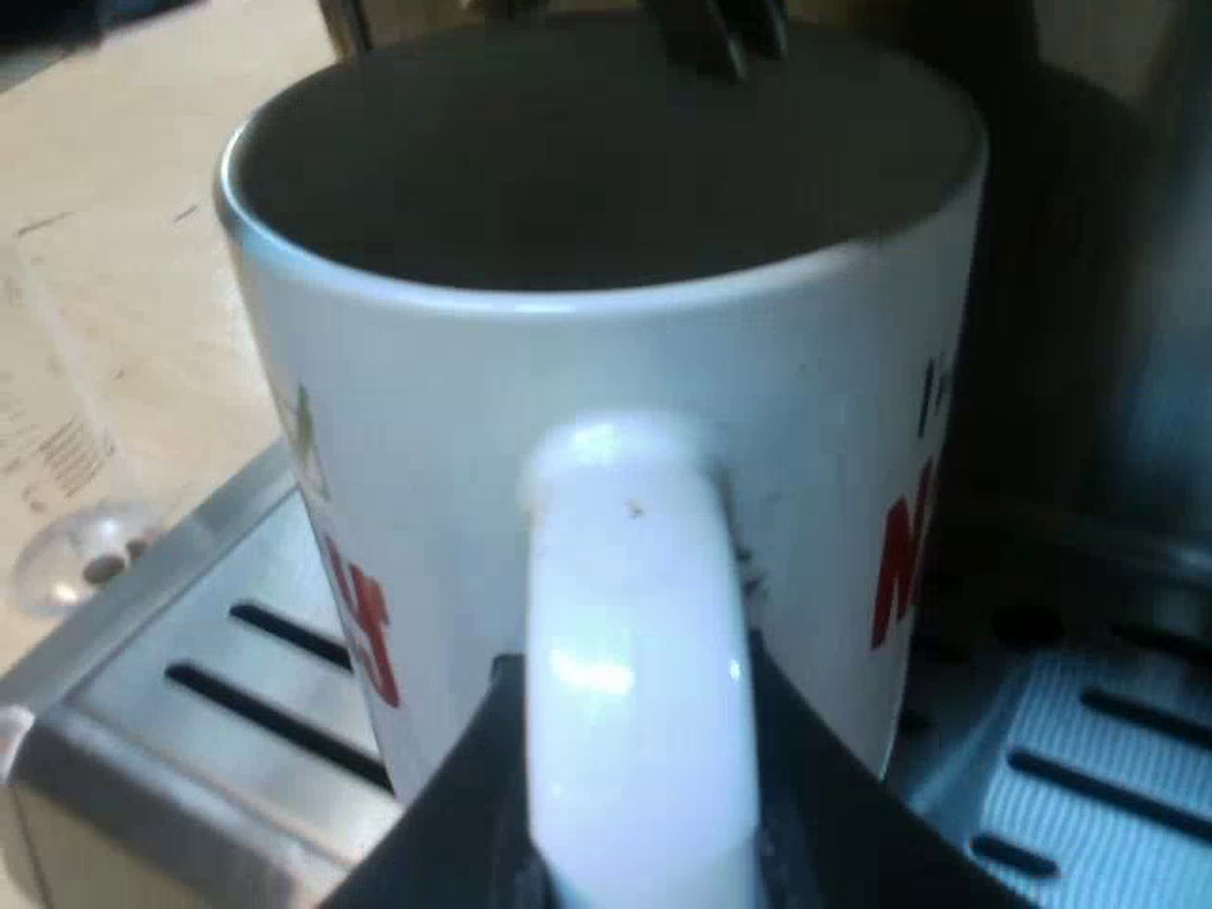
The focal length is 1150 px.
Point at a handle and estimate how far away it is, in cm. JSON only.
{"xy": [641, 752], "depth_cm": 8.1}
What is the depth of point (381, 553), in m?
0.125
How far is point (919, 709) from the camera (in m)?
0.182
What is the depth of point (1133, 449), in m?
0.194
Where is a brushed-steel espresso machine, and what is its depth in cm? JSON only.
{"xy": [192, 756], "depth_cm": 19.1}
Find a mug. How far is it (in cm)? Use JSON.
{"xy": [603, 313], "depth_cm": 10.3}
